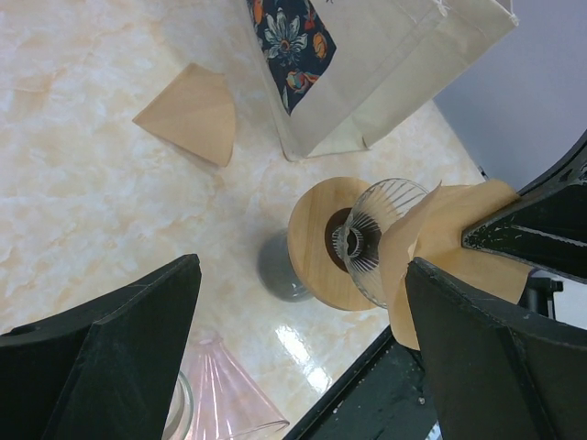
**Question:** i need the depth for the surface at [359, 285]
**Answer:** 29.9 cm

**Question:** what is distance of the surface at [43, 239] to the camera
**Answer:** 33.9 cm

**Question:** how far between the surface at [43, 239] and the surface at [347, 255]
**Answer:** 28.8 cm

